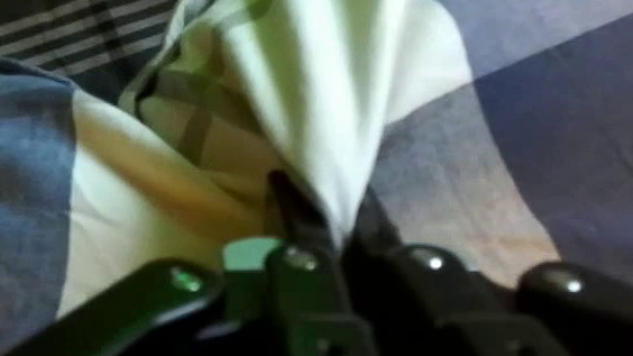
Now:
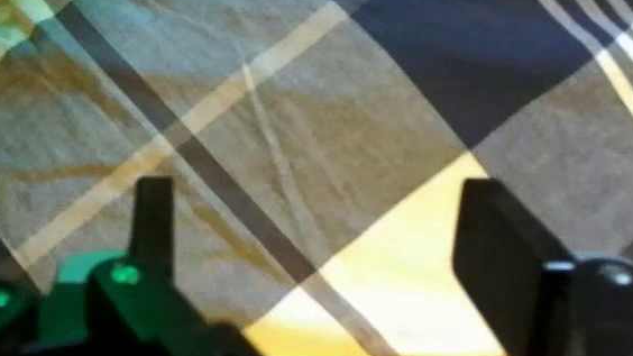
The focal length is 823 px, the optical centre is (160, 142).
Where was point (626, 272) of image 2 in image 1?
on the gripper
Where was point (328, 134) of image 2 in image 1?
hidden
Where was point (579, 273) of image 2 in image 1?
on the gripper
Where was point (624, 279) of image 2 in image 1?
on the gripper
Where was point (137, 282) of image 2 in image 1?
on the gripper
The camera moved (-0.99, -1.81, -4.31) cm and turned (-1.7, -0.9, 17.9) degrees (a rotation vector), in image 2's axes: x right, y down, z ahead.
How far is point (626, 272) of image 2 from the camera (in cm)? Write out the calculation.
In image 1: it moves with the camera, so can't triangulate
Depth ~ 12.3 cm
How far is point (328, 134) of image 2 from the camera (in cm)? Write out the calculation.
In image 1: hidden, so can't triangulate
Depth ~ 36.5 cm
